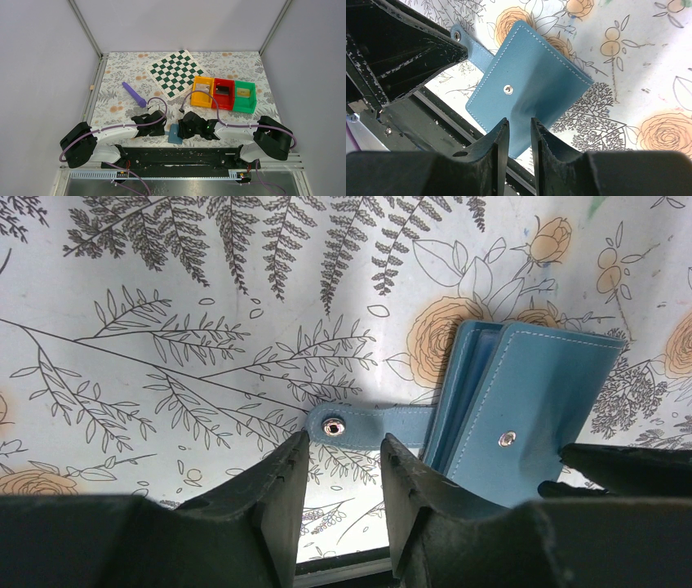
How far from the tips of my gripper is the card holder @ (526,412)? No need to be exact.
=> 82 mm
